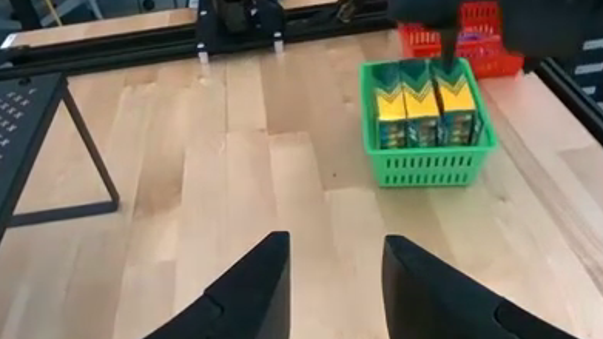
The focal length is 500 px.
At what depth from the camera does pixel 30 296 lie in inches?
16.82

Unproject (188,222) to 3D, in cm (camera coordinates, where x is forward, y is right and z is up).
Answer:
(48.1, -11.0, -5.2)

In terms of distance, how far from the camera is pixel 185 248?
0.456 m

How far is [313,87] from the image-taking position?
2.095ft

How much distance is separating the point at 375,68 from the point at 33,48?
0.567 metres

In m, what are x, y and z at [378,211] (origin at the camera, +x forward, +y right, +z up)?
(0.472, 0.072, -0.040)

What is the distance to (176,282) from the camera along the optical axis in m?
0.428

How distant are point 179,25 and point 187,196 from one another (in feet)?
1.236

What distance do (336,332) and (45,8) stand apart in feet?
7.828

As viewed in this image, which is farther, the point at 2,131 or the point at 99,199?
the point at 99,199

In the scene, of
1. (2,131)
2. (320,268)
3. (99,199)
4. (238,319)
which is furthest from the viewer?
(99,199)

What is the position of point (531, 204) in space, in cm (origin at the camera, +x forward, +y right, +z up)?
(46.4, 21.0, -3.2)

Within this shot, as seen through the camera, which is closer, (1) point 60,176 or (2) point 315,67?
(1) point 60,176

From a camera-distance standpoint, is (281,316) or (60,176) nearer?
(281,316)

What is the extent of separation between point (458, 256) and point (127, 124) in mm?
416

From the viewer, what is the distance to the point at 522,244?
43.2 cm

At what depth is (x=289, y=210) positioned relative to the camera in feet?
1.583

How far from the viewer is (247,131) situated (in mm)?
581

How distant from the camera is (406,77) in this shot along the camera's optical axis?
0.505m

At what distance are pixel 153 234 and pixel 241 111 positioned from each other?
0.671 feet

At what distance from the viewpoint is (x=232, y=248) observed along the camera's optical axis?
45.3 cm

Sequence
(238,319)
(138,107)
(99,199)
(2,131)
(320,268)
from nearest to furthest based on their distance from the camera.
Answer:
(238,319) < (2,131) < (320,268) < (99,199) < (138,107)

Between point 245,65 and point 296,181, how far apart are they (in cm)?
25.0
